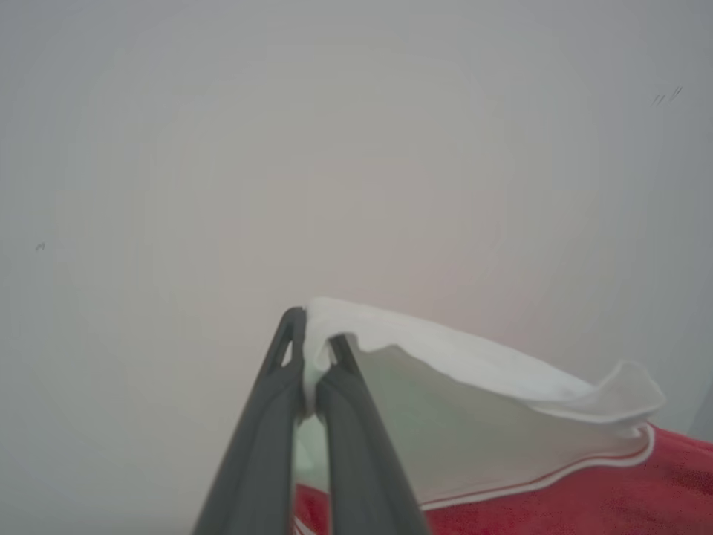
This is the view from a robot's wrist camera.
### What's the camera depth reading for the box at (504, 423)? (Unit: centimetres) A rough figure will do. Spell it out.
no box in view

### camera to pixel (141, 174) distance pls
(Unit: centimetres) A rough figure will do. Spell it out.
thirty-two centimetres

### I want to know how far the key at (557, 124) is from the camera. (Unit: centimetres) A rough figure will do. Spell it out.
not in this picture

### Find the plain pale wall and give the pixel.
(135, 186)

